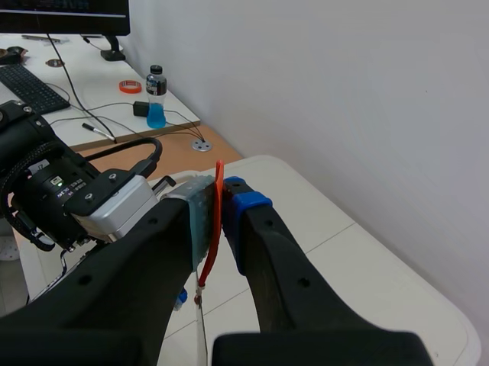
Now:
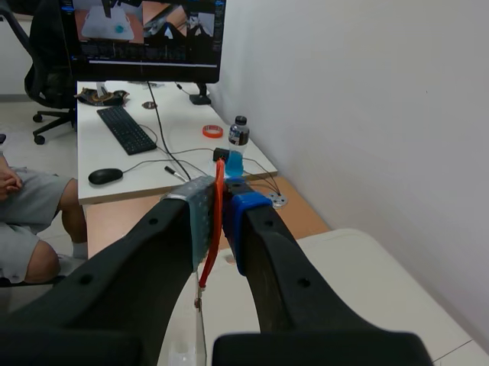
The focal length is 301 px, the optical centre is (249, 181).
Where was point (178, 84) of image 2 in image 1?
[84, 37]
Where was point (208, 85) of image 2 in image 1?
[119, 39]
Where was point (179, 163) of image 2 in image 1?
[98, 119]
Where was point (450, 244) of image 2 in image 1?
[344, 159]
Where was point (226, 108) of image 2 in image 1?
[142, 63]
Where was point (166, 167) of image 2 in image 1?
[83, 124]
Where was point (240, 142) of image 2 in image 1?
[158, 92]
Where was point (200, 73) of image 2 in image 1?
[108, 24]
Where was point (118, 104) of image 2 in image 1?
[15, 62]
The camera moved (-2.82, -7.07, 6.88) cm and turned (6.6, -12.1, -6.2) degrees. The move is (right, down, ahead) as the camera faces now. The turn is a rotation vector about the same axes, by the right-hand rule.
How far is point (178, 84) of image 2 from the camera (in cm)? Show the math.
Match in image 1: (84, 37)
Lens distortion: small
With the camera's turn undone = (84, 37) rotated by (-6.6, 12.1, 6.2) degrees = (177, 75)
Shift in y = 75 - 84 = -9 px, too small to triangulate
Depth by eye ≈ 175.5 cm
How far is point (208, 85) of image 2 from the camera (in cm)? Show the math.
Match in image 1: (119, 39)
Lens distortion: small
With the camera's turn undone = (119, 39) rotated by (-6.6, 12.1, 6.2) degrees = (205, 78)
Shift in y = 78 - 85 = -7 px, too small to triangulate
Depth by eye ≈ 173.3 cm
